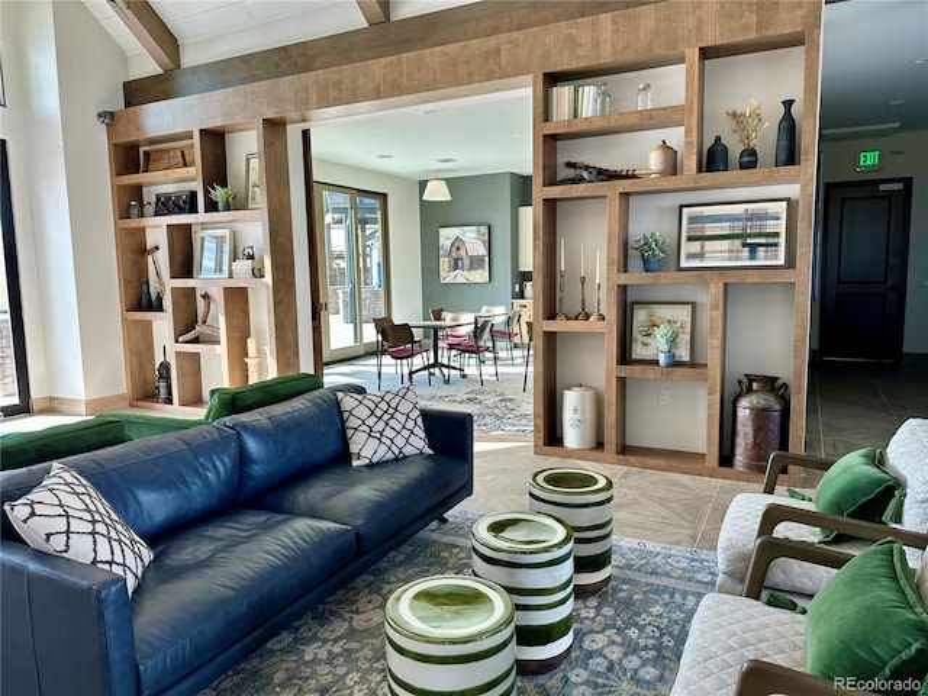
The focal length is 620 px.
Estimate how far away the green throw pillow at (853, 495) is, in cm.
198.8
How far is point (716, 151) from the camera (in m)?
3.770
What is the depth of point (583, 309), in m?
4.488
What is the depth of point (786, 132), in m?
3.568
